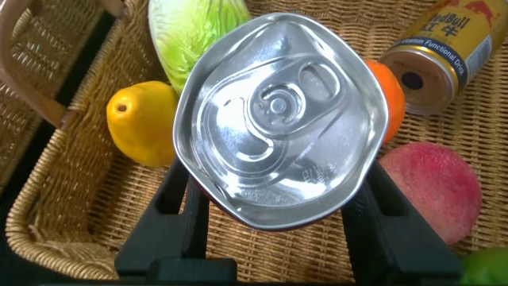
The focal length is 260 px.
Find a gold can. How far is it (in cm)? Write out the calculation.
Location: (436, 57)
Edges: (420, 18), (475, 73)
Span in pixels = √((475 − 420)² + (73 − 18)²) = 78 px
Real span ≈ 5.9 cm
Depth = focal length × real span / span in pixels = 260 × 5.9 / 78 = 19.7 cm
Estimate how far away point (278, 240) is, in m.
0.212
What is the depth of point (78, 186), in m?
0.214
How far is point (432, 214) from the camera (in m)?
0.154
